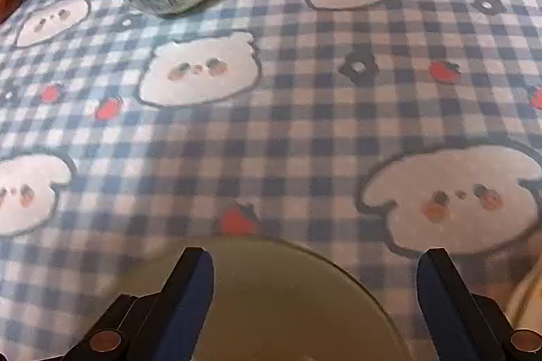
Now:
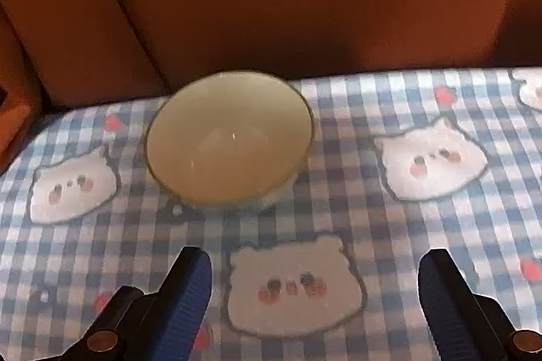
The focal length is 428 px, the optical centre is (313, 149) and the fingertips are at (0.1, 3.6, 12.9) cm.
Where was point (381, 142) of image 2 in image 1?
out of view
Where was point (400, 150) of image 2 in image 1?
out of view
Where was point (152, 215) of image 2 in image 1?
[107, 28]
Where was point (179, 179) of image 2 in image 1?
out of view
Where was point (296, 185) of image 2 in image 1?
out of view
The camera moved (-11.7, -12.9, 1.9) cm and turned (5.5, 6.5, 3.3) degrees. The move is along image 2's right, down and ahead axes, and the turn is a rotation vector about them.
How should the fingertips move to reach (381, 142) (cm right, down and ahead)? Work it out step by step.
Match in image 1: out of view, so can't triangulate
Depth ≈ 38.2 cm
Right of the camera = (x − centre x) × depth ÷ focal length = (381 − 313) × 38.2 ÷ 428 = 6.1 cm
Down from the camera = (y − centre y) × depth ÷ focal length = (142 − 149) × 38.2 ÷ 428 = -0.6 cm
From the fingertips = (right, down, depth) − fingertips = (6.1, -0.6, 38.2) − (0.1, 3.6, 12.9) = (6.0, -4.2, 25.3) cm
Between the fingers? no
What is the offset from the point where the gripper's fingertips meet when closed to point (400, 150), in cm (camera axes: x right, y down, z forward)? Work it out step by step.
Match in image 1: out of view, so can't triangulate
Depth ≈ 37.6 cm
Right of the camera ≈ 7.8 cm
Down from the camera ≈ 0.1 cm
From the fingertips = (right, down, depth) − fingertips = (7.8, 0.1, 37.6) − (0.1, 3.6, 12.9) = (7.7, -3.5, 24.7) cm
Between the fingers? no
